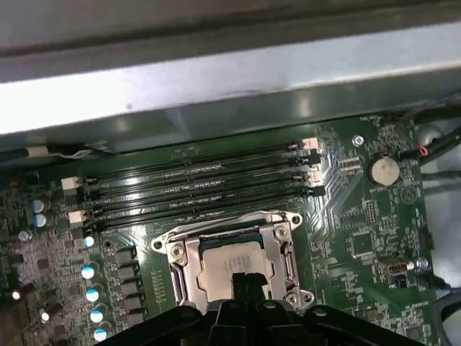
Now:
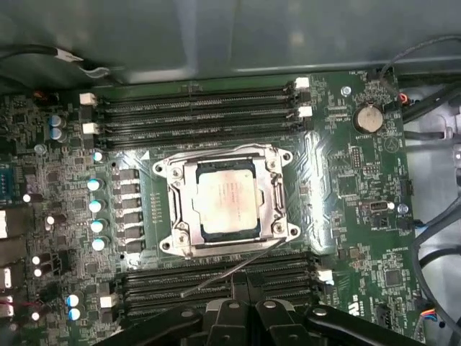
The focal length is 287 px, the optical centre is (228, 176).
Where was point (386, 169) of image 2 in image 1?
[403, 222]
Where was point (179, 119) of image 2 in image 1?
[175, 189]
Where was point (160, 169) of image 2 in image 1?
[159, 244]
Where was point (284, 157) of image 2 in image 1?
[293, 220]
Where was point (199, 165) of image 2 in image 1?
[201, 239]
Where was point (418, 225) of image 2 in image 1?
[439, 288]
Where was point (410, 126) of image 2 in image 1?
[427, 167]
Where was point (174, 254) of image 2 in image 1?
hidden
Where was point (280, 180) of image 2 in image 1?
[290, 248]
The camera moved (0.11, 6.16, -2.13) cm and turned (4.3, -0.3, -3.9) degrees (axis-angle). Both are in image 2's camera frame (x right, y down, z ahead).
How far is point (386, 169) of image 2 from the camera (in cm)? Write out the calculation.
In image 1: (403, 222)
Lens distortion: small
Without the rotation = (403, 222) rotated by (-4.3, 0.3, 3.9) degrees = (404, 257)
Shift in y = 257 − 169 = 88 px
Pixels from centre = 257 − 176 = 81 px
Depth = (focal length × move down − pixels from centre × move ahead) / shift = (287 × 6.16 − 81 × (-2.13)) / 88 = (1767.92 − (-172.53)) / 88 = 1940.45 / 88 = 22.1 cm
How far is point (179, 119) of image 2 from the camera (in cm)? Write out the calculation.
In image 1: (175, 189)
Lens distortion: small
Without the rotation = (175, 189) rotated by (-4.3, 0.3, 3.9) degrees = (175, 207)
Shift in y = 207 − 119 = 88 px
Pixels from centre = 207 − 176 = 31 px
Depth = (focal length × move down − pixels from centre × move ahead) / shift = (287 × 6.16 − 31 × (-2.13)) / 88 = (1767.92 − (-66.03)) / 88 = 1833.95 / 88 = 20.8 cm
